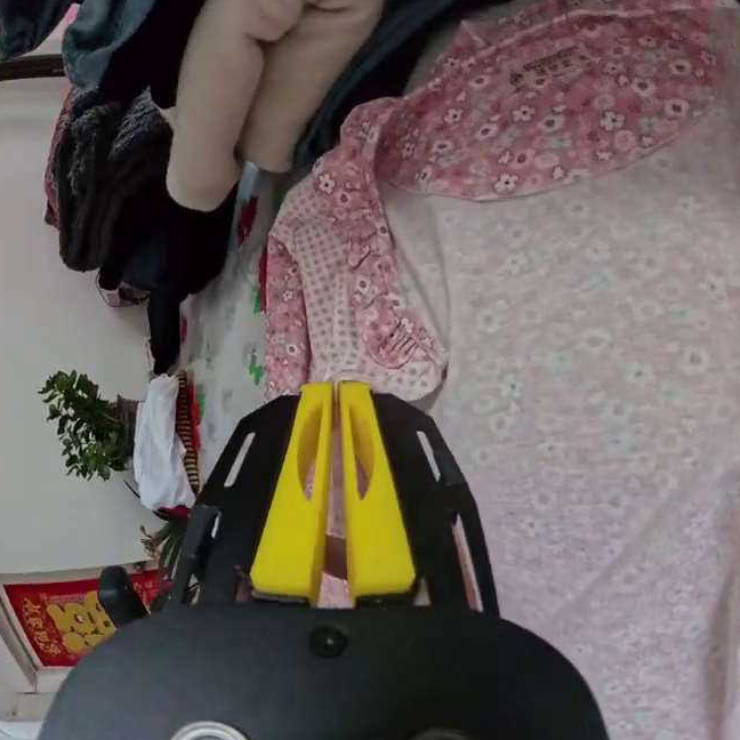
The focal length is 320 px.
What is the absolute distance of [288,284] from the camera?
0.287 meters

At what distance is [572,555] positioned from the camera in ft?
0.417

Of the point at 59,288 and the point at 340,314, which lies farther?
the point at 59,288

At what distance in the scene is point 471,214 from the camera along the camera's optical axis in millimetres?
180

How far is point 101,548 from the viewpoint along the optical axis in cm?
79.5

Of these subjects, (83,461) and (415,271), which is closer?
(415,271)

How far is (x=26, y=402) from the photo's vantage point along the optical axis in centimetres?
70.9

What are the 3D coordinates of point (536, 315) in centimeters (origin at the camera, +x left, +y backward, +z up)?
(-8.6, -15.4, 2.8)

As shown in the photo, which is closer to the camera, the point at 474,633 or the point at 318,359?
the point at 474,633

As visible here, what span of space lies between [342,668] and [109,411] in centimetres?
99.1

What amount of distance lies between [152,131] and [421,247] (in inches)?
14.65

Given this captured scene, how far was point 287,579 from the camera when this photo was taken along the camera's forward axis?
5.5cm

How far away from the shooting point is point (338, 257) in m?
0.258

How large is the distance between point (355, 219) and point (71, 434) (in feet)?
3.167

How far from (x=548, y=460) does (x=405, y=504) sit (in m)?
0.109

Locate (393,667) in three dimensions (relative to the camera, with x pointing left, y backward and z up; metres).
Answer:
(-0.006, -0.038, -0.047)

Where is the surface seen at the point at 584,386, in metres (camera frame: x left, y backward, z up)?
(-0.102, -0.136, -0.006)

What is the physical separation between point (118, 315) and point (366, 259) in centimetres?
128.9

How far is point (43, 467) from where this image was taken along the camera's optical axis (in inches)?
28.05

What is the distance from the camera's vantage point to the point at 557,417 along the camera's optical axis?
0.145 m

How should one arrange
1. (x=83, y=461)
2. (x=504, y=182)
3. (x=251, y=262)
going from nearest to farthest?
(x=504, y=182) < (x=251, y=262) < (x=83, y=461)

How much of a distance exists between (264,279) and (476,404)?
326mm

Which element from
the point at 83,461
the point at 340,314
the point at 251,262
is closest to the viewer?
the point at 340,314
